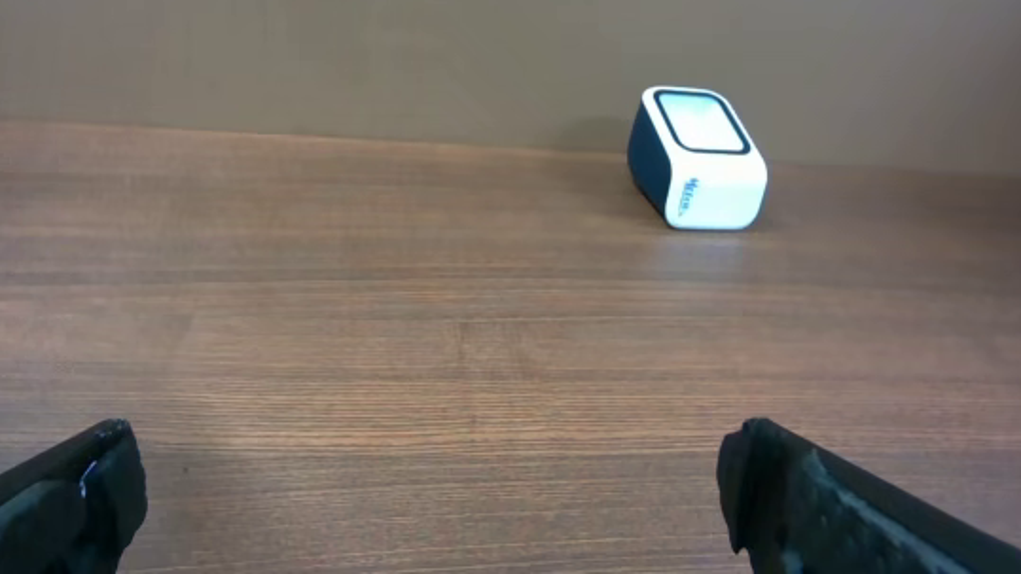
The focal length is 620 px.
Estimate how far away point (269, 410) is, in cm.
31.8
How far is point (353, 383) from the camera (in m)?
0.340
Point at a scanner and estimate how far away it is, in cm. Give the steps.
Pixel: (703, 158)
Edges: (627, 159), (762, 159)
Span in pixels = 762 - 627 = 135 px
Physical span ~ 11.6 cm
Depth = focal length * physical span / span in pixels = 620 * 11.6 / 135 = 53.3 cm
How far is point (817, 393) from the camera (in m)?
0.370
